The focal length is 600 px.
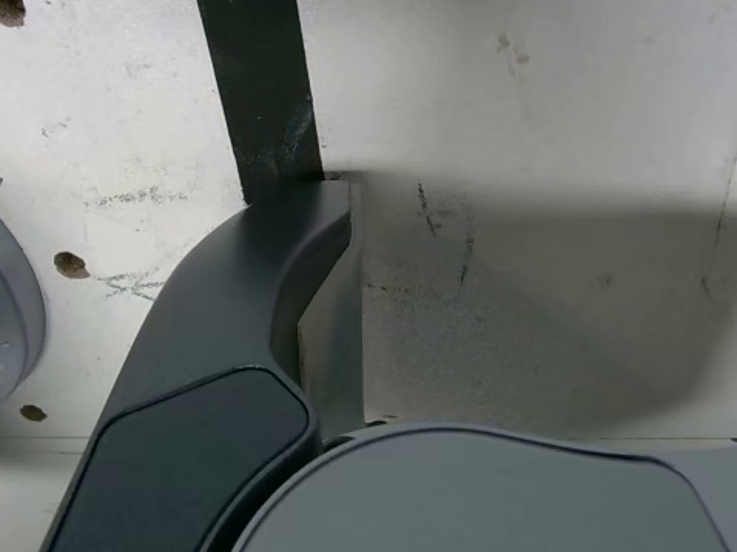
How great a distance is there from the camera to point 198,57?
118 millimetres

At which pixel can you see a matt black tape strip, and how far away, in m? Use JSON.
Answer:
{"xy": [256, 56], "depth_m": 0.118}

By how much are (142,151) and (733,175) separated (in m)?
0.128

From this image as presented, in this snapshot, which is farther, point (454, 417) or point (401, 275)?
point (454, 417)

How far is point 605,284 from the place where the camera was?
150 mm

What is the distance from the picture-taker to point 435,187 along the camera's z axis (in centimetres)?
13.4

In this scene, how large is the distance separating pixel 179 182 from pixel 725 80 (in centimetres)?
11.5

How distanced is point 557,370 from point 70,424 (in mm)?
150

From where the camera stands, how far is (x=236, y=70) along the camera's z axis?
0.119 meters

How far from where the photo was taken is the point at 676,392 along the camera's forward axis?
17.1 centimetres

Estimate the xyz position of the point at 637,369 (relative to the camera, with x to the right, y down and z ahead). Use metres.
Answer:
(0.073, 0.025, 0.166)

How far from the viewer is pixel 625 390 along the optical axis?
17.1 centimetres

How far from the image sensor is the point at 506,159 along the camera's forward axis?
130mm

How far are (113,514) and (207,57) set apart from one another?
8.9 centimetres

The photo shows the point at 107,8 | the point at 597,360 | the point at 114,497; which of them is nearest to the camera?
the point at 114,497

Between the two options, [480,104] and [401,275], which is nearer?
[480,104]

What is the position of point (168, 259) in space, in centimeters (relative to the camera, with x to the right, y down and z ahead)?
(-5.0, -0.4, 14.8)

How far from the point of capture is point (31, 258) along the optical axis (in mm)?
149
